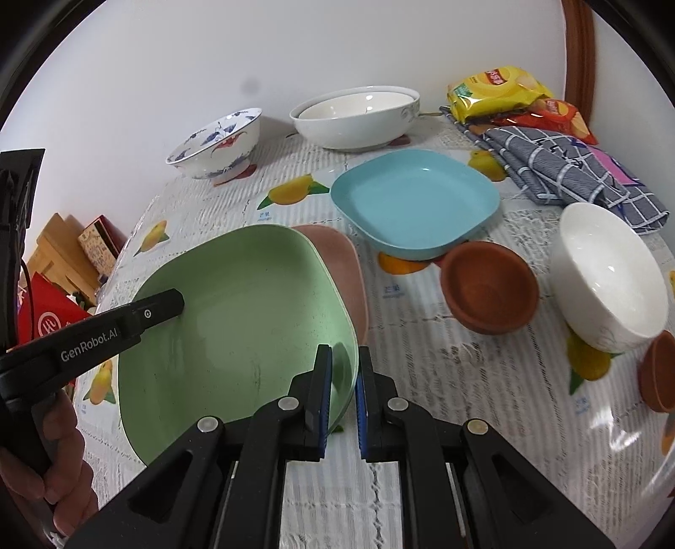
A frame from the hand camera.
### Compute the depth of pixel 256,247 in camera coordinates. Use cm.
16.4 centimeters

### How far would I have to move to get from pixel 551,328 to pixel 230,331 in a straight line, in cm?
22.9 centimeters

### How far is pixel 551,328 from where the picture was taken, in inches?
5.8 inches

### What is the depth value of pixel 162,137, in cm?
39.2 centimeters

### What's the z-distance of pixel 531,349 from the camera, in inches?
5.7 inches

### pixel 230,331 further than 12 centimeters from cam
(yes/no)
yes

